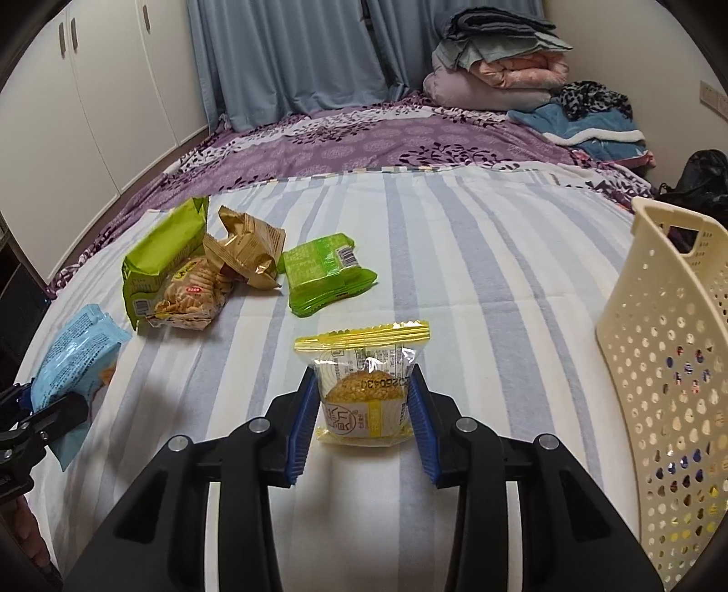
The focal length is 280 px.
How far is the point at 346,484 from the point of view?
126mm

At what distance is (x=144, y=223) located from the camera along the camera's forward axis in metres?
0.60

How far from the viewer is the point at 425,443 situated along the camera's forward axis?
7.6cm

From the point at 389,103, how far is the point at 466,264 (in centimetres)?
120.5

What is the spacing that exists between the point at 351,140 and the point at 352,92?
2.045 ft

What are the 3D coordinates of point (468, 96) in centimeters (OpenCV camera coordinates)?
(44.7, -86.3, 89.2)

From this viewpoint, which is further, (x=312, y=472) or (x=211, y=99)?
(x=211, y=99)

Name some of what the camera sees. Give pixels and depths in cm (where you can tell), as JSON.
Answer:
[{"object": "basket", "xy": [659, 341]}, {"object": "round cake", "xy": [364, 359], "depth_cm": 10.5}]

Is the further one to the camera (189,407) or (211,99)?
(211,99)

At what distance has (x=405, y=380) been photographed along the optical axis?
10.8cm

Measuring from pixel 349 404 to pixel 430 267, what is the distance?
15.6 centimetres

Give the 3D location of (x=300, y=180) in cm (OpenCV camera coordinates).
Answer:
(-14.6, -27.6, 59.4)

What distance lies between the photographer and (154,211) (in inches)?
25.50

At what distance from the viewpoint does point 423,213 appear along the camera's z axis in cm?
30.2

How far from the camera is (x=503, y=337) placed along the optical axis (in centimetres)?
17.3

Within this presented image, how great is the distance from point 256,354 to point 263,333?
0.02 m

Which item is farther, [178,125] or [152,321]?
[178,125]

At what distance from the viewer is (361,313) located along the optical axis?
20.7cm
